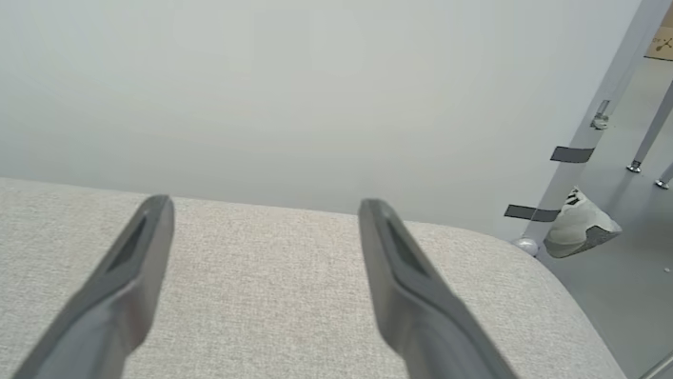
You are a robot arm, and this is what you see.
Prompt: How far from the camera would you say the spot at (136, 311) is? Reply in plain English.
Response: From where the picture was taken, the spot at (136, 311) is about 8.1 cm away.

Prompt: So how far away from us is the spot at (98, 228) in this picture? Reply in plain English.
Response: From the lens, the spot at (98, 228) is about 38.0 cm away.

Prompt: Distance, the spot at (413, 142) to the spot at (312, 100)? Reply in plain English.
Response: The vector from the spot at (413, 142) to the spot at (312, 100) has a length of 13.9 cm.

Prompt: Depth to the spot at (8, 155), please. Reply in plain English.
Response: The depth of the spot at (8, 155) is 63.2 cm.

